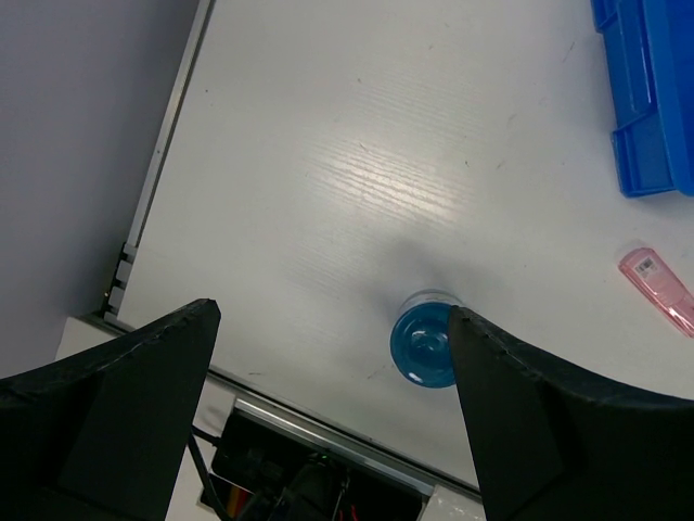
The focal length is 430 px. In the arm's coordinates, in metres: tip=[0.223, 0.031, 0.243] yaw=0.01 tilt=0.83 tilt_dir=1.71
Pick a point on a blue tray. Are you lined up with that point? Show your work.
Blue tray: pixel (648, 33)
Going straight down, the gripper lands at: (378, 267)
Offset right in the image ~ 0.173 m
Offset up in the image ~ 0.154 m
Image right, in the arm's axes = (cos(yaw), sin(yaw)) = (cos(0.01), sin(0.01)) = (1.000, 0.010)
Image up, in the arm's axes = (-sin(yaw), cos(yaw)) = (-0.010, 1.000)
Move = offset right * image right + offset up * image up = 0.173 * (1.000, 0.010) + 0.154 * (-0.010, 1.000) = (0.171, 0.156) m
Target = tip + move = (0.223, 0.031) + (0.171, 0.156) = (0.394, 0.187) m
Length of the move = sqrt(0.171**2 + 0.156**2) = 0.231 m
Lined up (within 0.02 m)? 0.231 >= 0.02, so no
